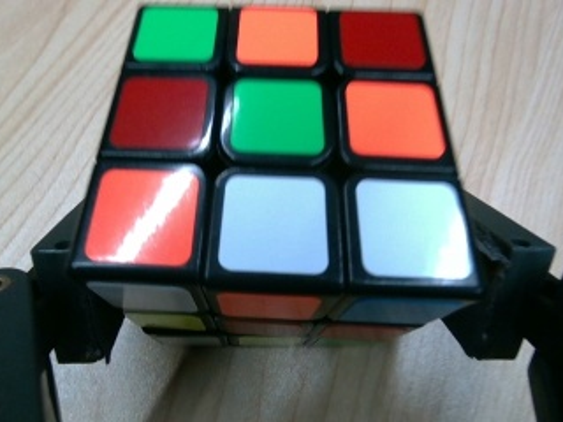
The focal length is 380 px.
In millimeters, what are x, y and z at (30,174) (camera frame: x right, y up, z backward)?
(-81, 12, -116)

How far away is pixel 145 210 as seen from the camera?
0.178 feet

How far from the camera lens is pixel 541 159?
13.5cm

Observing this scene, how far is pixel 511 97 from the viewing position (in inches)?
5.77

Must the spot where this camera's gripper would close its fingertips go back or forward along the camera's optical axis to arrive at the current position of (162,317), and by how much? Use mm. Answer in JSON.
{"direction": "back", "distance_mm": 46}

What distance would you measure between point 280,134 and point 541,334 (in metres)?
0.06

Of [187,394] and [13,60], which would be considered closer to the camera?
[187,394]

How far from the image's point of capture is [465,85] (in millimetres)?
148

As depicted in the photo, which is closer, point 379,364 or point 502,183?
point 379,364

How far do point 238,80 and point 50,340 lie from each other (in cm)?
5.8

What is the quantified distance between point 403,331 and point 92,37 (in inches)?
6.05

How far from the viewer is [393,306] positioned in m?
0.06

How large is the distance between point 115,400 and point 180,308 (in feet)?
0.16

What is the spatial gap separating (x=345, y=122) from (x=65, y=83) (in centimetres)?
12.0

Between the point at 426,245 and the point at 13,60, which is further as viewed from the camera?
the point at 13,60

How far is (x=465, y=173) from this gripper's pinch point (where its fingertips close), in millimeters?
65

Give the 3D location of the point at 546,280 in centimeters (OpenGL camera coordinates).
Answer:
(4.8, -1.3, -7.3)

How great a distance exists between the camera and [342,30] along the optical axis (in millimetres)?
71

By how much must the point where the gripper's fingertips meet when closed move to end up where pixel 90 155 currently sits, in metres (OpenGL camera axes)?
(-0.064, 0.025, -0.008)

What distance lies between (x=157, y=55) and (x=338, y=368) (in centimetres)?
8.4

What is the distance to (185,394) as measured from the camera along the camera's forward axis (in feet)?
0.30

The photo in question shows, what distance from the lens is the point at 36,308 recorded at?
0.06 meters

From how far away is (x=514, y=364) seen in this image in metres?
0.10

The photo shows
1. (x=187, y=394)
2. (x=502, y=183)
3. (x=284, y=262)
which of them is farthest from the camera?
(x=502, y=183)

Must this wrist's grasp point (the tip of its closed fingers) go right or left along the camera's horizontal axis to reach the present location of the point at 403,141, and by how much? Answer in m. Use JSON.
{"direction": "right", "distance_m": 0.019}

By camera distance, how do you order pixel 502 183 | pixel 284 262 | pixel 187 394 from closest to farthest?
pixel 284 262
pixel 187 394
pixel 502 183

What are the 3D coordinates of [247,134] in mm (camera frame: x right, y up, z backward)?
(-6, 12, -61)
